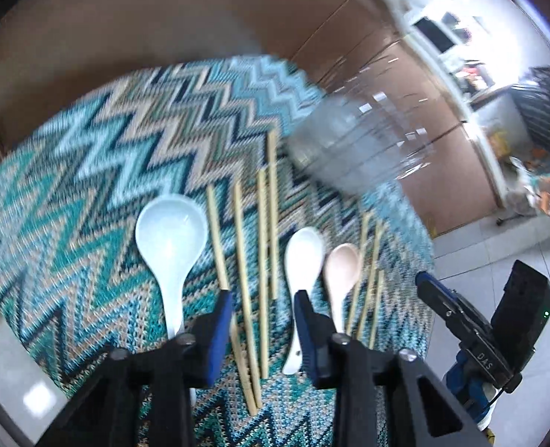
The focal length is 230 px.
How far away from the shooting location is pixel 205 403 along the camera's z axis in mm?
120

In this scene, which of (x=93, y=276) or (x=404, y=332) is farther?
(x=404, y=332)

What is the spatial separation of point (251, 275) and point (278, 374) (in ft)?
0.292

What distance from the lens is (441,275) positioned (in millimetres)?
889

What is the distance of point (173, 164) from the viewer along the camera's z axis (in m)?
0.178

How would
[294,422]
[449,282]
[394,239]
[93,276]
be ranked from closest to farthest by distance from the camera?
1. [93,276]
2. [294,422]
3. [394,239]
4. [449,282]

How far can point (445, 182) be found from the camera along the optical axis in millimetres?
842

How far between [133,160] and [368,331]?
303 mm

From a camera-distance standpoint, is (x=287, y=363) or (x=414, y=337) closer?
(x=287, y=363)

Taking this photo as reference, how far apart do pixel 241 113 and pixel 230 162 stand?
8.5 cm

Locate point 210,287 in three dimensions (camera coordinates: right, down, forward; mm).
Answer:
(-48, 47, 158)

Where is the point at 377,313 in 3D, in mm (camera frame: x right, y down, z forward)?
(134, 114, 256)

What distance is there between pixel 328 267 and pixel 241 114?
0.202 metres

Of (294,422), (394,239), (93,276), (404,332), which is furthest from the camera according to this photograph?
(394,239)

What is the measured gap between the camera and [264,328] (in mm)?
164

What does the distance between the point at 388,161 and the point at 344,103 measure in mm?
86

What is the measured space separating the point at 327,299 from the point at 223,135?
0.200 m

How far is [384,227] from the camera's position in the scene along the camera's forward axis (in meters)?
0.344

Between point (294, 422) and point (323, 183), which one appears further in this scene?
point (323, 183)

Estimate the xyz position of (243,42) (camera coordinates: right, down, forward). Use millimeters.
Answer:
(-47, -300, 284)

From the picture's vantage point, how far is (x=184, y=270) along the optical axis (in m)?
0.145

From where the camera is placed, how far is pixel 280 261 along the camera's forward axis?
7.99 inches

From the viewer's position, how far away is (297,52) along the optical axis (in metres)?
0.419
